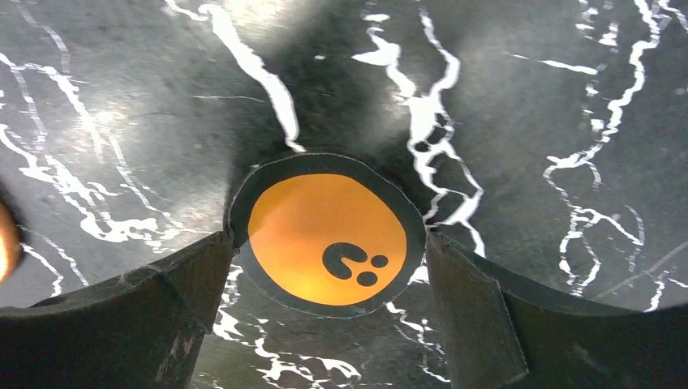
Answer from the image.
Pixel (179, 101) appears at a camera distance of 12 cm.
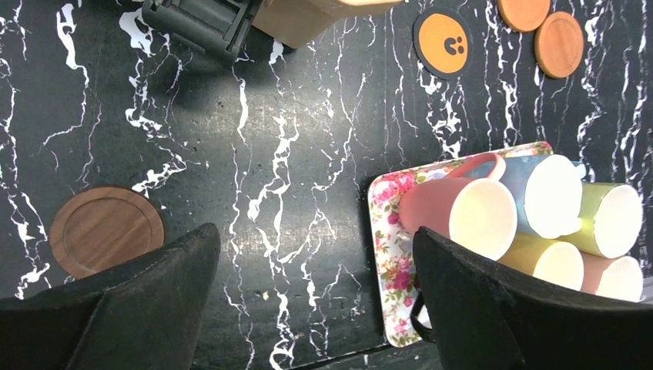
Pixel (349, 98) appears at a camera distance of 37 cm.
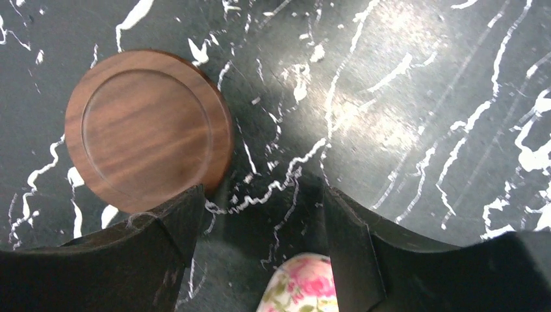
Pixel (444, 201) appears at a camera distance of 16 cm.
